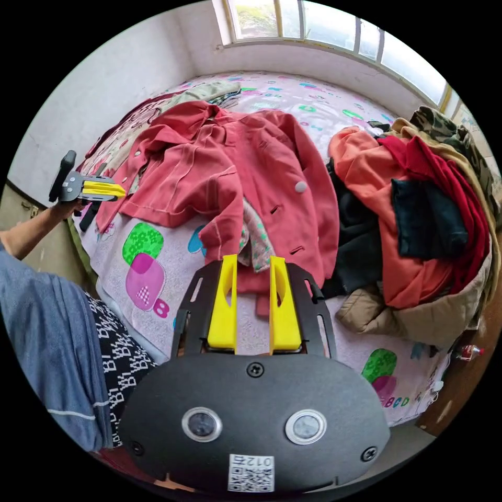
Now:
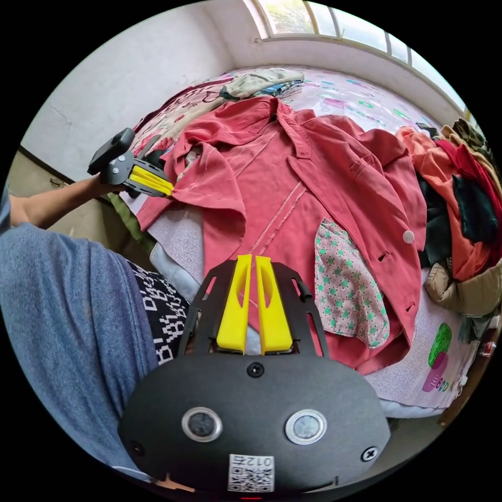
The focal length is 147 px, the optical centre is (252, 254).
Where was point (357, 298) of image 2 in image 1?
hidden
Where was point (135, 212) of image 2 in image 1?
[85, 244]
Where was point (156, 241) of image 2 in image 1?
[97, 275]
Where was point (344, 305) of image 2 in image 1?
hidden
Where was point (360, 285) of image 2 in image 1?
hidden
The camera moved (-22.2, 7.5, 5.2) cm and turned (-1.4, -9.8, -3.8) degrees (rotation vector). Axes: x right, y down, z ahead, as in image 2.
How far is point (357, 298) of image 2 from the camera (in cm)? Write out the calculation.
In image 1: hidden, so can't triangulate
Estimated depth ≈ 22.9 cm
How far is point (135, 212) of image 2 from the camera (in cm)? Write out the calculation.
In image 1: (85, 244)
Lens distortion: too large to triangulate
Estimated depth ≈ 47.6 cm
